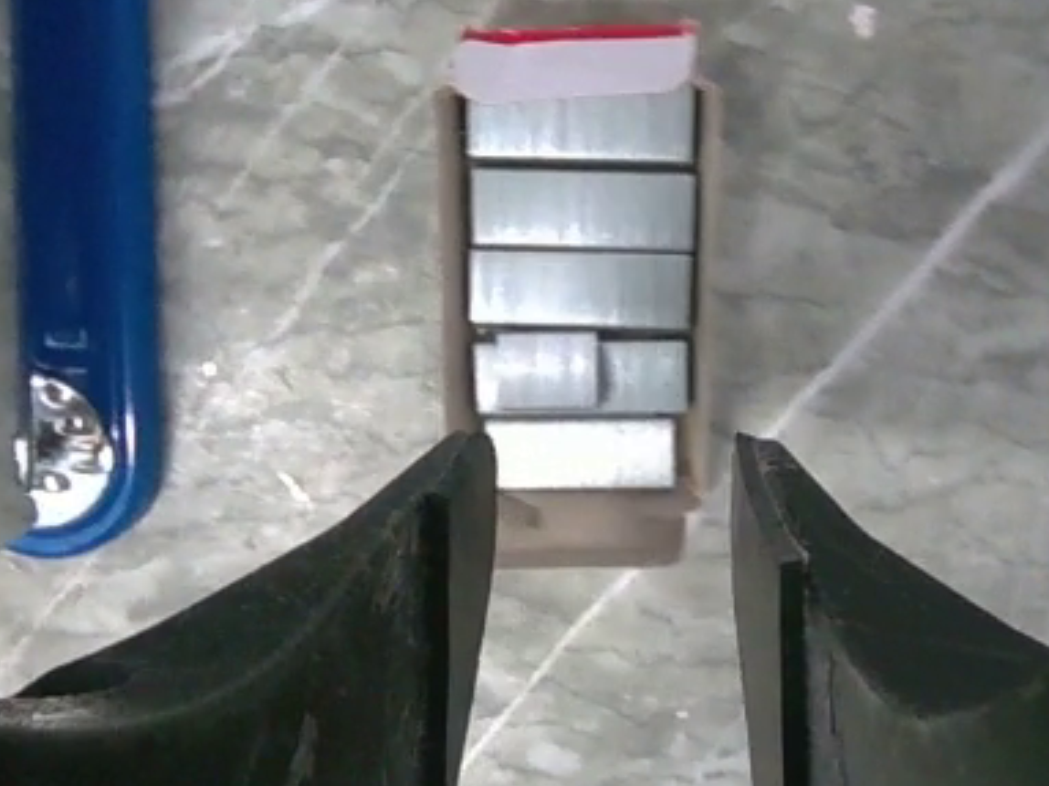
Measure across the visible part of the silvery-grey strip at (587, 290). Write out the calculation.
Real span ≈ 3.5 cm
Edges: (469, 288), (691, 292)
Apparent span = √((691 − 469)² + (292 − 288)²) = 222 px
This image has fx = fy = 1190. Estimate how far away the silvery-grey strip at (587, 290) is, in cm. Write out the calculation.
Depth = focal length × real span / apparent span = 1190 × 3.5 / 222 = 18.8 cm
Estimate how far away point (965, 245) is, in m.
0.193
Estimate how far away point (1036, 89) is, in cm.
18.7
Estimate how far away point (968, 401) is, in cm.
20.0
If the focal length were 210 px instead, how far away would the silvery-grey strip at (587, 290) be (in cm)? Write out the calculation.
Depth = focal length × real span / apparent span = 210 × 3.5 / 222 = 3.3 cm
